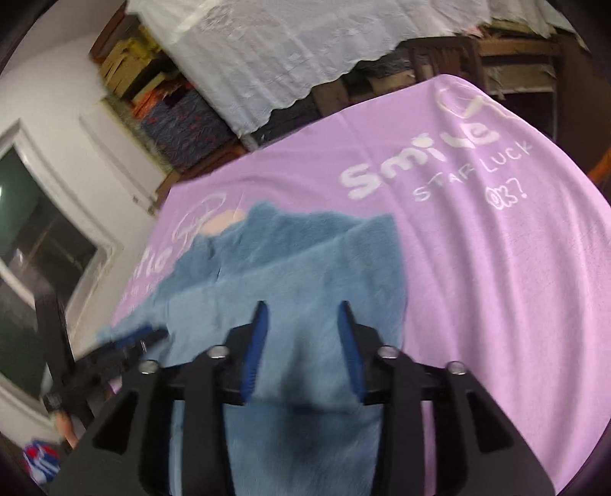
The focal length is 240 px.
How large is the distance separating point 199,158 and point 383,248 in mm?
1471

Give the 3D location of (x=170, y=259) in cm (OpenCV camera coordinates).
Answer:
(-25.8, 1.9, 41.1)

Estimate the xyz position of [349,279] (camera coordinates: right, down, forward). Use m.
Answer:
(0.034, 0.021, 0.164)

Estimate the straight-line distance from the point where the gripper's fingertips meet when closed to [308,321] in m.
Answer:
0.04

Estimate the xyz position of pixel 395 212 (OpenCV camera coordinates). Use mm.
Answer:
(90, -36, 211)

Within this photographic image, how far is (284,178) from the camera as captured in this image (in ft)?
1.20

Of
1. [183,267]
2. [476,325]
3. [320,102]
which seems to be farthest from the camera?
[320,102]

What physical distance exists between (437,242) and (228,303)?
0.19 metres

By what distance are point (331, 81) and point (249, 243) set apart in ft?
2.98

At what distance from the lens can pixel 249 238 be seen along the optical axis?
0.26 metres

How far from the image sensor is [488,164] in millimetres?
178

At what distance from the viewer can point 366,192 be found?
25.0 centimetres

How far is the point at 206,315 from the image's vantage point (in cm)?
21.0

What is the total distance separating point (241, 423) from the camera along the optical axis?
0.14 metres

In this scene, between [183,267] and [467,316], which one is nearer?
[467,316]

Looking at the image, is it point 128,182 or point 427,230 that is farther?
point 128,182

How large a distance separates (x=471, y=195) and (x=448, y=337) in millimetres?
134

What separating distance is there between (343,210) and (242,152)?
3.702 feet

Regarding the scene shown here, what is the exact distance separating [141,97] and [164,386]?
5.531 feet

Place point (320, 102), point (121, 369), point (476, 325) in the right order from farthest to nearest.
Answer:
point (320, 102)
point (121, 369)
point (476, 325)

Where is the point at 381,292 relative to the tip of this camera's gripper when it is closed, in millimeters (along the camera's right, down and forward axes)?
(52, -8, 19)

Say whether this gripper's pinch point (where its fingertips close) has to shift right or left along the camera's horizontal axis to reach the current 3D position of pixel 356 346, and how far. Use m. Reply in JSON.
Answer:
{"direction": "right", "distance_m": 0.020}

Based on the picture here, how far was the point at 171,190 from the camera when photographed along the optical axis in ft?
2.00

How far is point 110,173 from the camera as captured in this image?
38.72 inches

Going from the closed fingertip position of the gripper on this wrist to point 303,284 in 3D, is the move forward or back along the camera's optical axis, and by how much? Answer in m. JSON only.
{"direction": "forward", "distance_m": 0.053}

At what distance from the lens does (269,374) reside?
5.94 inches
